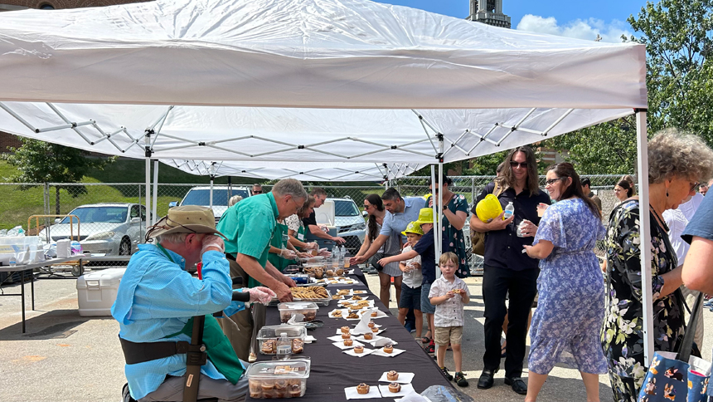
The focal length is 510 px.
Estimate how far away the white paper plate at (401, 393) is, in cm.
204.5
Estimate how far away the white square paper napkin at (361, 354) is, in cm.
260.0
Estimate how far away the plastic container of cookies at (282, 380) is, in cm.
200.4
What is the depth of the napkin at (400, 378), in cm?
218.6
